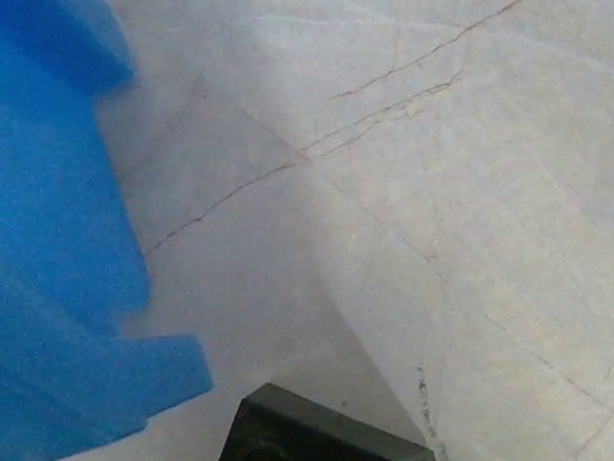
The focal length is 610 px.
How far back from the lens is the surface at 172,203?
approx. 116 millimeters

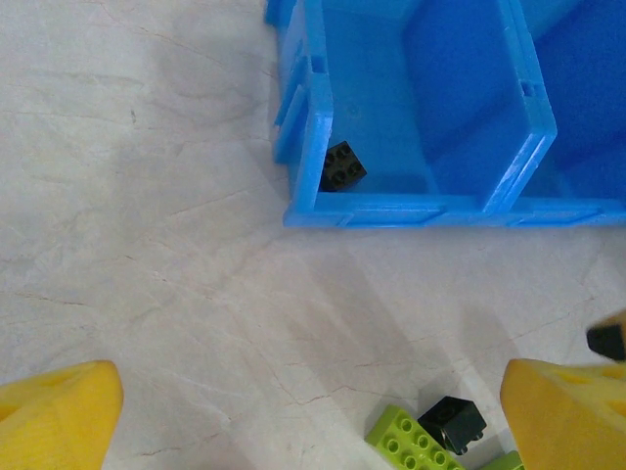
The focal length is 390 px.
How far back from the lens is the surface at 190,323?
approx. 258 millimeters

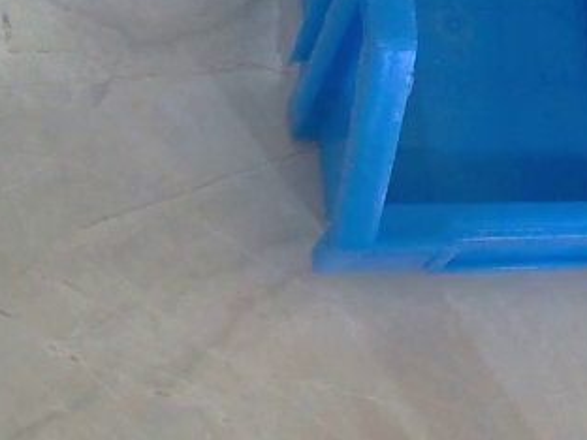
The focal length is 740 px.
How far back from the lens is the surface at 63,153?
approx. 273 millimeters

